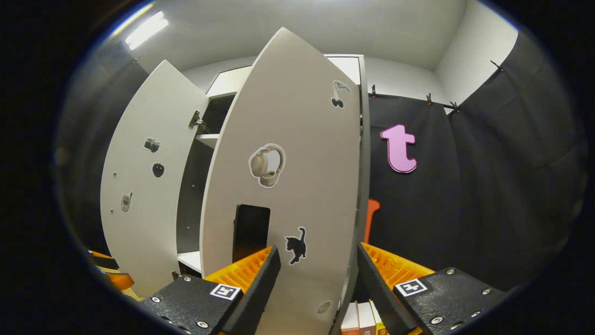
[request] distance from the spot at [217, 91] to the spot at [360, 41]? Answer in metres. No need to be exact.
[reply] approximately 1.64 m
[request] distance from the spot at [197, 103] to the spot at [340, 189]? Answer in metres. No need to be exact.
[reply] approximately 0.50 m
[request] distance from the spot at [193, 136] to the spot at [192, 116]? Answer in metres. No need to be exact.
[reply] approximately 0.07 m
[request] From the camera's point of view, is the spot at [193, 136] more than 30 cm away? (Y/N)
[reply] Y
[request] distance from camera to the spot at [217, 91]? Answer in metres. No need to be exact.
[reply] approximately 0.49 m
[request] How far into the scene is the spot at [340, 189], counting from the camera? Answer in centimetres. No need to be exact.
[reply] approximately 26 cm
